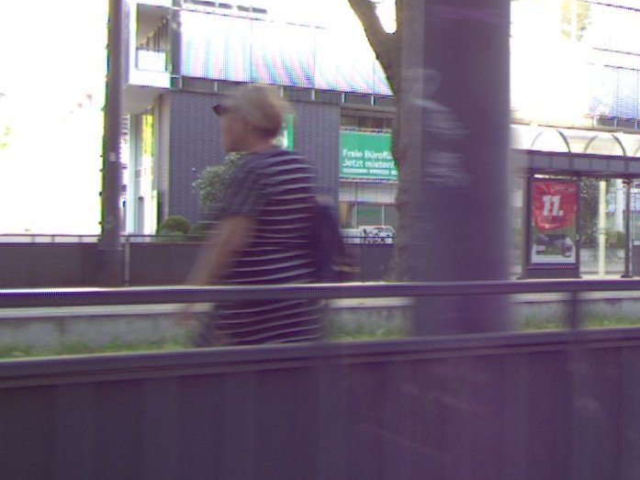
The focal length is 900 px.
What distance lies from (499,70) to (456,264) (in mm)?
516

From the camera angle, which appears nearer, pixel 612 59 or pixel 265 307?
pixel 265 307

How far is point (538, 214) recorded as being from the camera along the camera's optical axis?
62.6 ft

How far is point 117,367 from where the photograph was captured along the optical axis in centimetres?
885

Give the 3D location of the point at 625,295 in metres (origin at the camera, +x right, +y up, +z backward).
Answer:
(4.89, -0.87, -13.92)

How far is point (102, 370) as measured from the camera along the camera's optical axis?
859 centimetres

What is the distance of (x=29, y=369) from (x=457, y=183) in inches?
262

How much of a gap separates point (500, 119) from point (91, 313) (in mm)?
9544

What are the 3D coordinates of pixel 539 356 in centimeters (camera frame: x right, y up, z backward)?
(224, -116, -909)

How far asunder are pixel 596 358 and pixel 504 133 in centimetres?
677

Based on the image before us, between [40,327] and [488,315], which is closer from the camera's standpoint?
[488,315]

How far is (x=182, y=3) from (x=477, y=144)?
3748 cm

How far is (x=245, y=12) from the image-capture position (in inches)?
1543

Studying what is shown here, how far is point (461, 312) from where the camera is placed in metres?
2.44

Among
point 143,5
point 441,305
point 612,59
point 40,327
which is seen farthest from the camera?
point 612,59

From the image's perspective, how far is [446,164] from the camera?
2445mm

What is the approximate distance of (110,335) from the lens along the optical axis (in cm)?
1137

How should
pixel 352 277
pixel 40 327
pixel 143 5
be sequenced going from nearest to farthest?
pixel 352 277 → pixel 40 327 → pixel 143 5

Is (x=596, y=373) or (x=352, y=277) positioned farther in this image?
(x=596, y=373)

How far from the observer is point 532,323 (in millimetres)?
11434

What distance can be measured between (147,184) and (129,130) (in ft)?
27.5

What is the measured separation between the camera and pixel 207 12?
3871 cm

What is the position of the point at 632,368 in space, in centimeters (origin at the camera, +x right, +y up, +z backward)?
(289, -116, -805)
